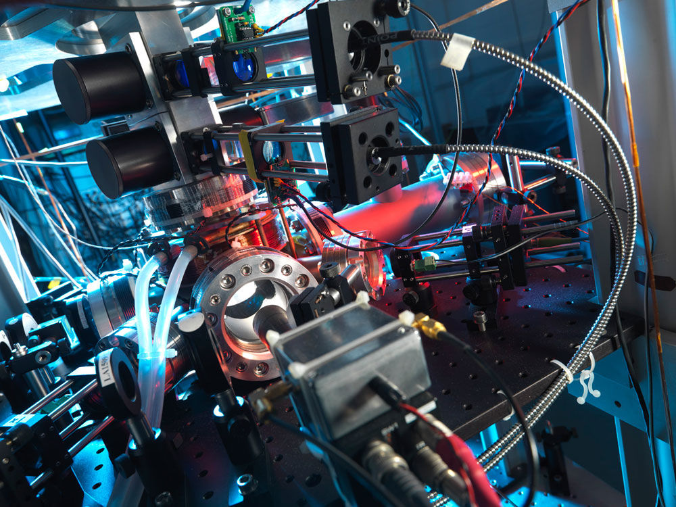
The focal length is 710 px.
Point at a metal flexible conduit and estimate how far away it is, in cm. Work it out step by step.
Pixel: (624, 263)
Edge pixels: (522, 436), (556, 78)
Size in pixels = √((556 - 522)² + (436 - 78)²) = 360 px
True size ≈ 20.8 cm
Depth = focal length × true size / size in pixels = 710 × 20.8 / 360 = 41.0 cm
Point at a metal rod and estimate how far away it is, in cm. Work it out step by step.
Pixel: (497, 270)
Edge pixels: (416, 278), (583, 258)
Size in pixels = √((583 - 416)² + (278 - 258)²) = 168 px
True size ≈ 13.0 cm
Depth = focal length × true size / size in pixels = 710 × 13.0 / 168 = 54.9 cm
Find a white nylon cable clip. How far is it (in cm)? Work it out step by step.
Pixel: (589, 382)
Edge pixels: (583, 404), (591, 353)
Size in pixels = √((591 - 583)² + (404 - 353)²) = 52 px
True size ≈ 3.6 cm
Depth = focal length × true size / size in pixels = 710 × 3.6 / 52 = 49.2 cm
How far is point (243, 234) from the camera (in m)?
0.58
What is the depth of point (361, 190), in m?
0.42
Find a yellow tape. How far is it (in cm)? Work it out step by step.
Pixel: (248, 156)
Edge pixels: (241, 130), (257, 182)
Size in pixels = √((257 - 241)² + (182 - 130)²) = 54 px
True size ≈ 3.8 cm
Depth = focal length × true size / size in pixels = 710 × 3.8 / 54 = 50.0 cm
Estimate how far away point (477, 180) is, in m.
0.68
